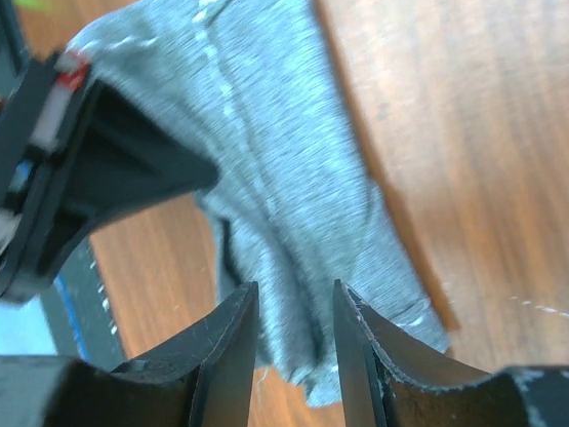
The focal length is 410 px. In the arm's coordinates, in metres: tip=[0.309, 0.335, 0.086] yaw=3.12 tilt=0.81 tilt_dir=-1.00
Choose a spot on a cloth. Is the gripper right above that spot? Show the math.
Cloth: pixel (227, 66)
Going straight down, the gripper lands at: (362, 250)
Offset right in the image ≈ -0.085 m
Offset up in the image ≈ 0.096 m
Image right, in the arm's axes = (cos(yaw), sin(yaw)) = (cos(3.12), sin(3.12)) = (-1.000, 0.022)
Image up, in the arm's axes = (-sin(yaw), cos(yaw)) = (-0.022, -1.000)
Move = offset right × image right + offset up × image up = -0.085 × (-1.000, 0.022) + 0.096 × (-0.022, -1.000) = (0.083, -0.098) m
Target = tip + move = (0.309, 0.335) + (0.083, -0.098) = (0.392, 0.237) m
Distance to move = √(0.083² + (-0.098)²) = 0.128 m
Lined up (within 0.02 m)? 0.128 ≥ 0.02, so no
